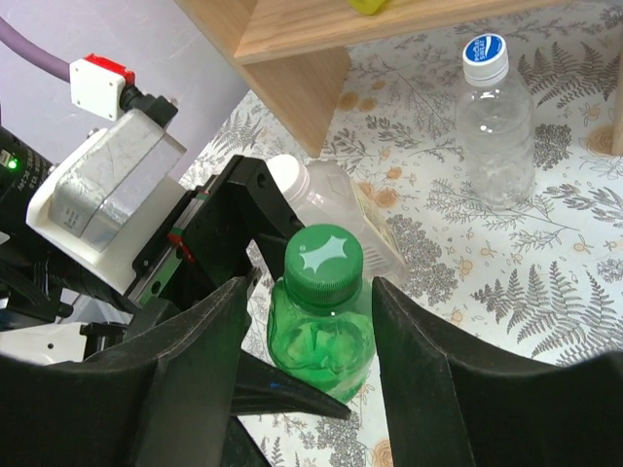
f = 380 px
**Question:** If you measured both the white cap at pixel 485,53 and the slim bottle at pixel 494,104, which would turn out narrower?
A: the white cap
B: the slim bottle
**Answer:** A

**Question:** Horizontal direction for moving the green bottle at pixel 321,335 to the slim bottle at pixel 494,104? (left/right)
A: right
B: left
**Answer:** A

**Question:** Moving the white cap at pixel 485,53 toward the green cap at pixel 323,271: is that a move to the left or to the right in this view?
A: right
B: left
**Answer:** B

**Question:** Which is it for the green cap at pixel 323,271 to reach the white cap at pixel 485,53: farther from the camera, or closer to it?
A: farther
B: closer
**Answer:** A

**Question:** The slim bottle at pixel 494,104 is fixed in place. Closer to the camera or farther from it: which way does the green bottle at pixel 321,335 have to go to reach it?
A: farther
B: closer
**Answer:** A

